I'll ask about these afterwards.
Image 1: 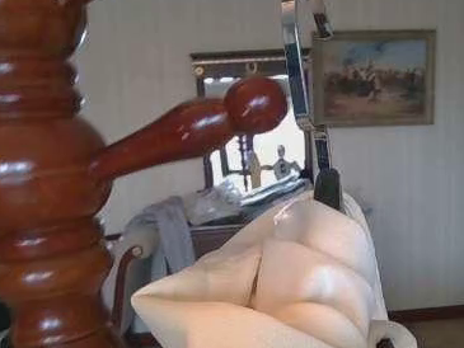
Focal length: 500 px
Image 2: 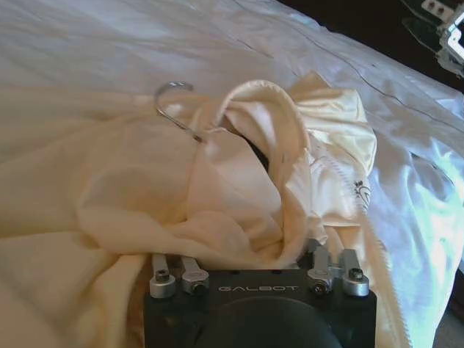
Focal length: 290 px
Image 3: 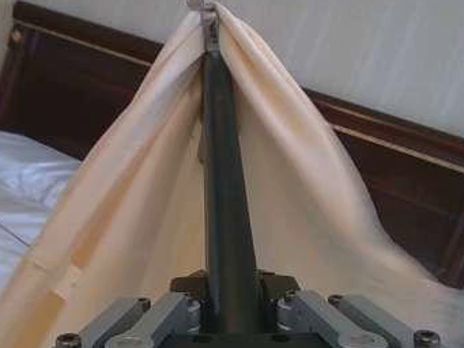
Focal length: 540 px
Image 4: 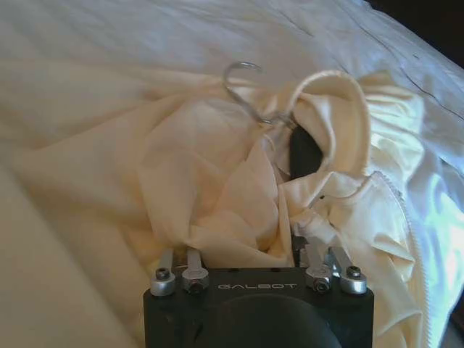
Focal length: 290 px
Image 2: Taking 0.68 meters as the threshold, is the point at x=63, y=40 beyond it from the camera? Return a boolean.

False

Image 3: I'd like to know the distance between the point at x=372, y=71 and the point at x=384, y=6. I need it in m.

0.21

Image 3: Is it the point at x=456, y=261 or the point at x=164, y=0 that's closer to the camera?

point at x=456, y=261

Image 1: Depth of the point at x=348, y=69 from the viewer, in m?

3.31

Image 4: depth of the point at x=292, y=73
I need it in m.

0.49

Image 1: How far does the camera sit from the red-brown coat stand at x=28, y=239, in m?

0.29

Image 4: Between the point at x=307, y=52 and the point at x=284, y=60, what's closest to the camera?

point at x=284, y=60

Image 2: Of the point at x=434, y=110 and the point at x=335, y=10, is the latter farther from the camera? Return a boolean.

True

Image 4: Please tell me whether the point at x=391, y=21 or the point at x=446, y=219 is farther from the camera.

point at x=391, y=21

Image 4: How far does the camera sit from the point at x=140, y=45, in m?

0.33

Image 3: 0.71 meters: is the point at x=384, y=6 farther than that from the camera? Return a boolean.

True

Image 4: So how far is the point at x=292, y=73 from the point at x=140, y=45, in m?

0.26

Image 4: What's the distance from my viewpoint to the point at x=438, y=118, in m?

0.61

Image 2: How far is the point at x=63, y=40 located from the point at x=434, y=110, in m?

0.79

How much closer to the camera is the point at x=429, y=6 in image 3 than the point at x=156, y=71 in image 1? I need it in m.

1.65

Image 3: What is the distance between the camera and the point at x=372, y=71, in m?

1.76

